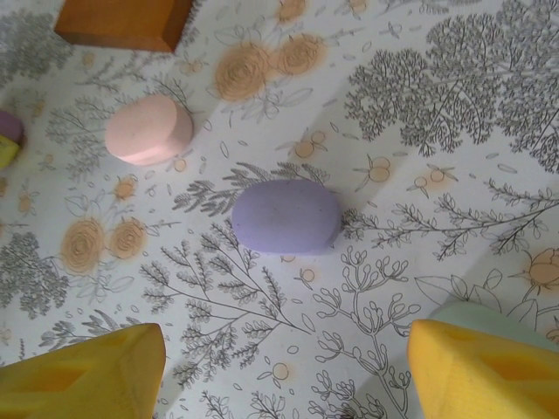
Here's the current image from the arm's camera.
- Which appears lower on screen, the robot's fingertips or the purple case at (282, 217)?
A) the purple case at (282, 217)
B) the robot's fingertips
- B)
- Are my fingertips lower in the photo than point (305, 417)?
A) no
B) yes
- A)
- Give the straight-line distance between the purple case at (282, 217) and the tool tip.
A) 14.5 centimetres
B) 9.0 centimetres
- B)
